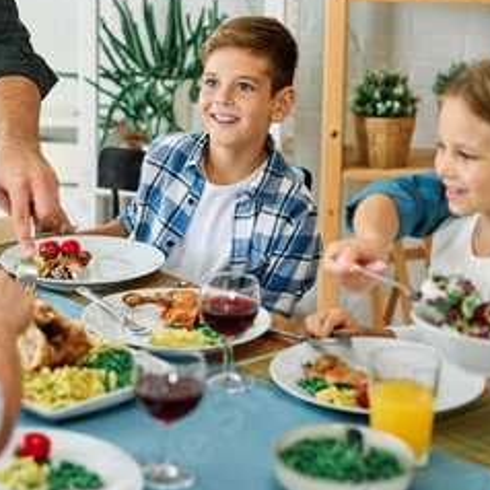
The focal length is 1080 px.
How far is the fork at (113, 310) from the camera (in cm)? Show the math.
Opposite edges: (76, 288), (145, 335)
Physical size: about 13.7 cm
Size in the image = sqrt((145 - 76)^2 + (335 - 288)^2) = 83 px
Distance = focal length * physical size / size in the image = 1080 * 13.7 / 83 = 178.3 cm
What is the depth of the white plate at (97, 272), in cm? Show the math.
Opposite edges: (0, 264), (165, 258)
Physical size: about 32.6 cm
Size in the image = sqrt((165 - 0)^2 + (264 - 258)^2) = 165 px
Distance = focal length * physical size / size in the image = 1080 * 32.6 / 165 = 213.4 cm
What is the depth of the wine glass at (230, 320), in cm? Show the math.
Opposite edges: (229, 271), (229, 393)
Physical size: about 17.5 cm
Size in the image = 393 - 271 = 122 px
Distance = focal length * physical size / size in the image = 1080 * 17.5 / 122 = 154.9 cm
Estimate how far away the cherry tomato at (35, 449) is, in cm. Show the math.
Opposite edges: (15, 447), (51, 447)
Physical size: about 4.1 cm
Size in the image = 51 - 15 = 36 px
Distance = focal length * physical size / size in the image = 1080 * 4.1 / 36 = 123.0 cm
